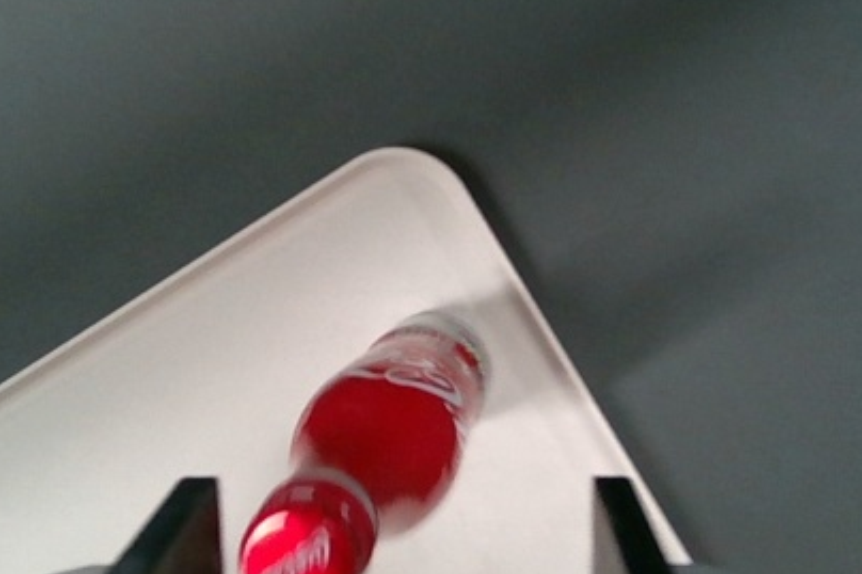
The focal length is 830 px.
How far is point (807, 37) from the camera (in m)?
0.34
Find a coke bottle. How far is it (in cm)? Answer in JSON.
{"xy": [378, 442], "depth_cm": 22.1}
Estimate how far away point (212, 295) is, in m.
0.37
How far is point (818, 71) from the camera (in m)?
0.34
